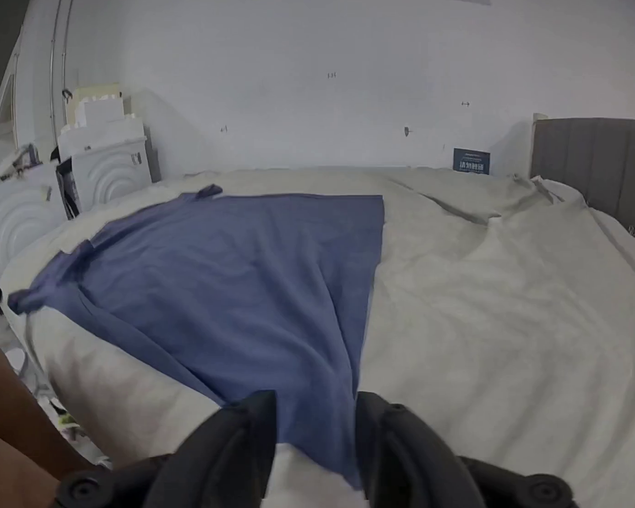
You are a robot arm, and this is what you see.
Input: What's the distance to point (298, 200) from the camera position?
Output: Close to 0.506 metres.
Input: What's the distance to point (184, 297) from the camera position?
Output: Close to 0.240 metres.
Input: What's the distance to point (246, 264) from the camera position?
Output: Close to 0.293 metres.
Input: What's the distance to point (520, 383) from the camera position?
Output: Close to 0.125 metres.
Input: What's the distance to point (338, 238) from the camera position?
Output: Close to 0.337 metres.
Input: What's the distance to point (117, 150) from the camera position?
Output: Close to 1.190 metres.
